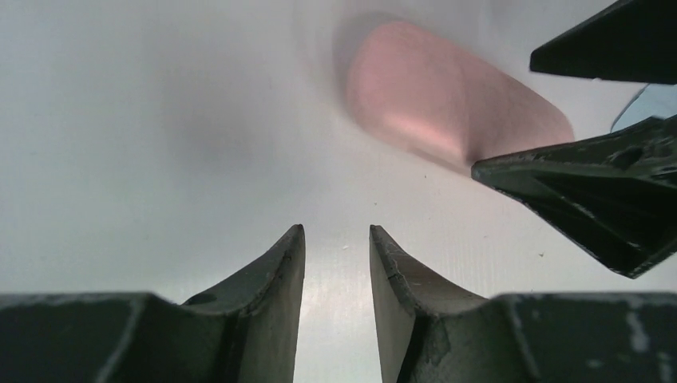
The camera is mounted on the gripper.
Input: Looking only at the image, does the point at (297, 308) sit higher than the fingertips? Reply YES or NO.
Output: NO
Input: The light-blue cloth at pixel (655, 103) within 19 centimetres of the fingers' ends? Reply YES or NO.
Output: NO
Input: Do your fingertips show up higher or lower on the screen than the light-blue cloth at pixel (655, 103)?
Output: lower
